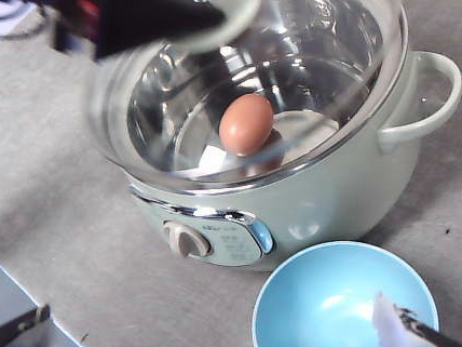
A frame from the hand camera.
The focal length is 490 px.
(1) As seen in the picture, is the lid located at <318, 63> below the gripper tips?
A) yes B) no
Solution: B
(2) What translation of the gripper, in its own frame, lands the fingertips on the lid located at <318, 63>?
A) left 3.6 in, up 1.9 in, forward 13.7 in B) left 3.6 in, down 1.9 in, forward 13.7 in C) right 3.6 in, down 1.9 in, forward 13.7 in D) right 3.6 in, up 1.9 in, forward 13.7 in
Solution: D
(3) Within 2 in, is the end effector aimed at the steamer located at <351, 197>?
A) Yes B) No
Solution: B
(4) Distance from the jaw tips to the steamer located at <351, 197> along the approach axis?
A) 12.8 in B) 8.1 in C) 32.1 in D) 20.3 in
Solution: B
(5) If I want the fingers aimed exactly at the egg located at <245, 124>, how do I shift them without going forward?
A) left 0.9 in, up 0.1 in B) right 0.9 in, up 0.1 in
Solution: B
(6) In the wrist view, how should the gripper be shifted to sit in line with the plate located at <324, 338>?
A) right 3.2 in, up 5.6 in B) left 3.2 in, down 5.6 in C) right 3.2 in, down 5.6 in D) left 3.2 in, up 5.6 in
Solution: C
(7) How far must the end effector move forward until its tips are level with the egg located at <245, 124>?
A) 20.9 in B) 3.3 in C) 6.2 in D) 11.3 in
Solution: D
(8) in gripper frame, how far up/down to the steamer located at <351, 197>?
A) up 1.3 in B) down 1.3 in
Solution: B
